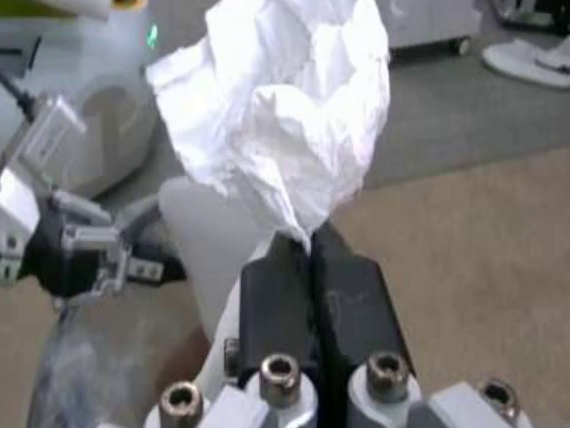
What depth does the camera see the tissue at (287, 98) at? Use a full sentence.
The tissue at (287, 98) lies at roughly 11.4 cm from the camera.
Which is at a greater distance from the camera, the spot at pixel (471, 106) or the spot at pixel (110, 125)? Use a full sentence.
Ranking the spot at pixel (471, 106) and the spot at pixel (110, 125) by depth, the farther comes out as the spot at pixel (471, 106).
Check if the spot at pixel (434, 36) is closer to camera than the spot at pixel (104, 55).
No.
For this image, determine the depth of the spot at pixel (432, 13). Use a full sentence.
The camera is separated from the spot at pixel (432, 13) by 149.5 cm.
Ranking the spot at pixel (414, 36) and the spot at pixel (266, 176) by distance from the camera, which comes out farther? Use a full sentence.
Looking at the spot at pixel (414, 36) and the spot at pixel (266, 176), the one further back is the spot at pixel (414, 36).
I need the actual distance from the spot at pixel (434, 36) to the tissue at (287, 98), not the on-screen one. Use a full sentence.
distance from the spot at pixel (434, 36) to the tissue at (287, 98) is roughly 152.8 cm
